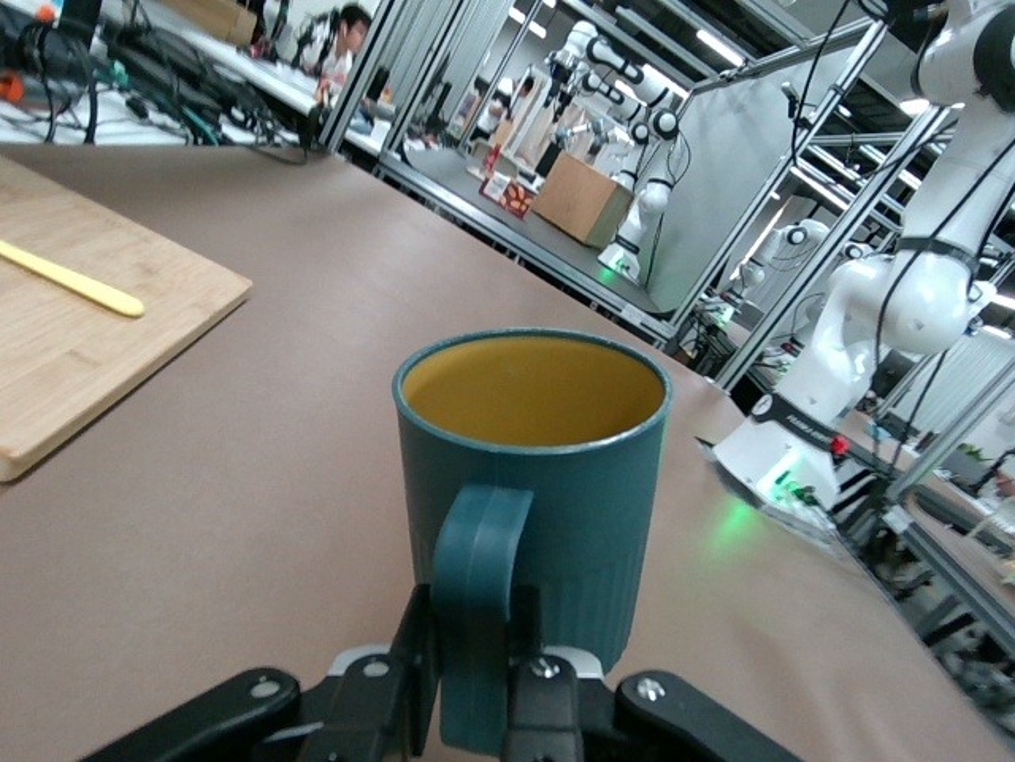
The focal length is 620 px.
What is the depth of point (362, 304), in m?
0.746
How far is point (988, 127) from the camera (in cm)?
78.0
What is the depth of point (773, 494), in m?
0.945
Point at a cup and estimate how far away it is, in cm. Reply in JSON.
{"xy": [530, 427], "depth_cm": 22.5}
